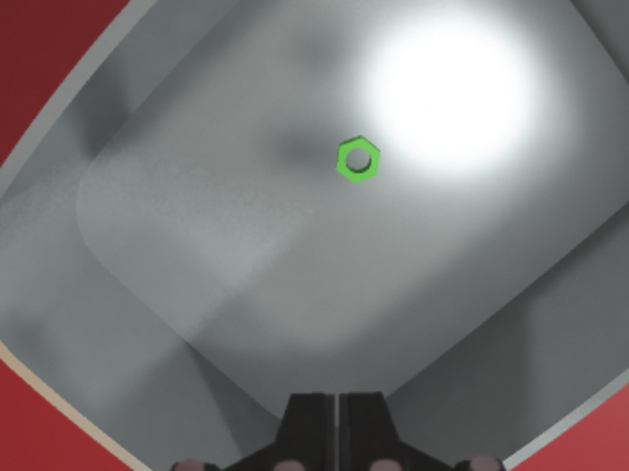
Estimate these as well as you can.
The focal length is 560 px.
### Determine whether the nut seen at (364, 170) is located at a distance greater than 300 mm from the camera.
No

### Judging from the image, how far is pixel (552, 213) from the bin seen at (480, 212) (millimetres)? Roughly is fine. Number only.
33

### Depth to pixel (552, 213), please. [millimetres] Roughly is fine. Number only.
231

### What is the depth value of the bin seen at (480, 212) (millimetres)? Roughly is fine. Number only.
232

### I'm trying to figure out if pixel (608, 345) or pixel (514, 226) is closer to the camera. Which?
pixel (608, 345)

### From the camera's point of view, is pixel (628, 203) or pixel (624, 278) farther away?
pixel (628, 203)

